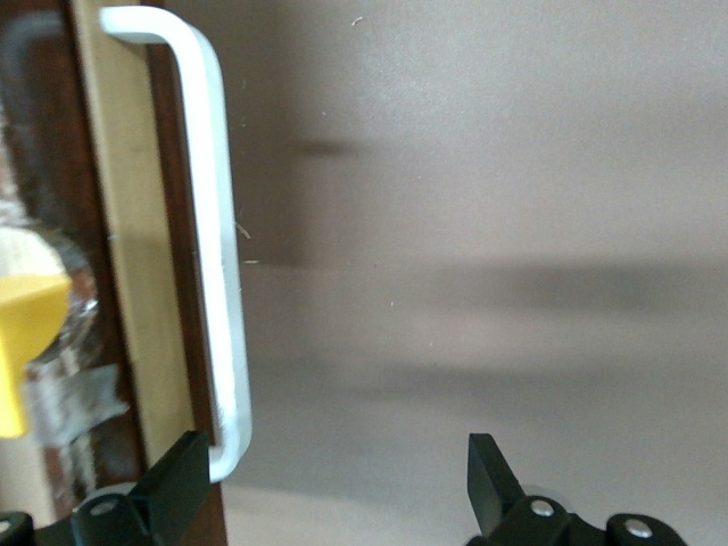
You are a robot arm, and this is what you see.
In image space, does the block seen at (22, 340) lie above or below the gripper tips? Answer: above
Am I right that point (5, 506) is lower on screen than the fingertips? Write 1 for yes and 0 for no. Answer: 1
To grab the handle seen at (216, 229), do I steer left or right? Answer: left
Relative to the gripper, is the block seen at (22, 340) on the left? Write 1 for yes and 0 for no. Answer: 1
